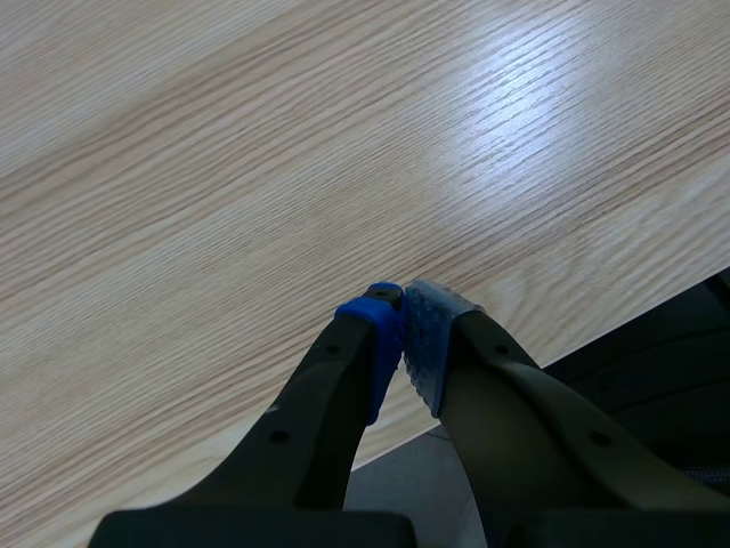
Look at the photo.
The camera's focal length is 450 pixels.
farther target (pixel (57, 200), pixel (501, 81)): pixel (57, 200)
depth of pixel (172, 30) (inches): 9.0
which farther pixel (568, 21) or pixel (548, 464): pixel (568, 21)
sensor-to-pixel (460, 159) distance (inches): 7.1
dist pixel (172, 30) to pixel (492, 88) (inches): 6.5
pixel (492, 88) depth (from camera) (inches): 7.3
